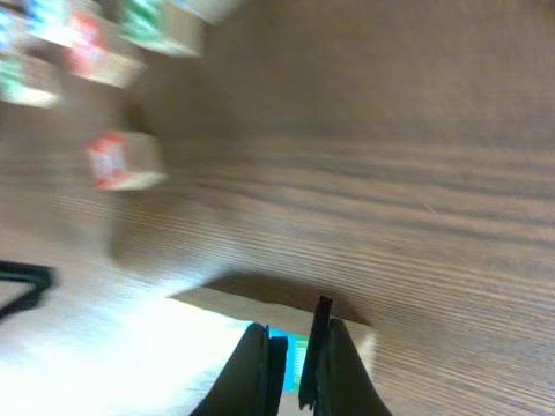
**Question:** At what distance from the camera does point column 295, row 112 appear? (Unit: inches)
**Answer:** 8.0 inches, roughly.

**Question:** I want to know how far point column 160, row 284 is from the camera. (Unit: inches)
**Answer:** The depth is 10.7 inches.

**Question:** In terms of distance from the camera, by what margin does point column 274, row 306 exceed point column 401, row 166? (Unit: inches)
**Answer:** It's 1.6 inches farther away.

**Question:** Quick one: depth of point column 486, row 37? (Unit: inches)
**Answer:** Roughly 6.1 inches from the viewpoint.

